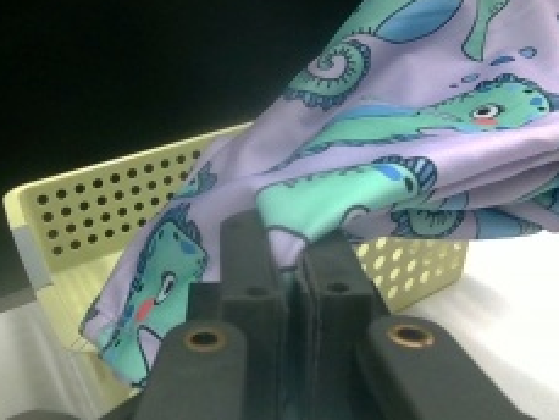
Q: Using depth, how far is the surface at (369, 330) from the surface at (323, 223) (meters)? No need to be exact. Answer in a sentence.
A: Measured point to point, the surface at (369, 330) and the surface at (323, 223) are 0.03m apart.
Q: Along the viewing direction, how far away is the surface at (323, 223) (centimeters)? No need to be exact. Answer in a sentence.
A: The surface at (323, 223) has a depth from the camera of 10cm.
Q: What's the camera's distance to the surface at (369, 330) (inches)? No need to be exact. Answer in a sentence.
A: The surface at (369, 330) appears at a camera distance of 3in.
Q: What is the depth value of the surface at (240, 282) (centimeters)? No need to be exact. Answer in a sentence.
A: The estimated depth of the surface at (240, 282) from the camera is 8cm.
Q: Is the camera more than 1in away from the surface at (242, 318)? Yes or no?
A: yes
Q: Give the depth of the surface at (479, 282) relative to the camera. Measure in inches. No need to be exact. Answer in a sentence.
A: The estimated depth of the surface at (479, 282) from the camera is 16in.
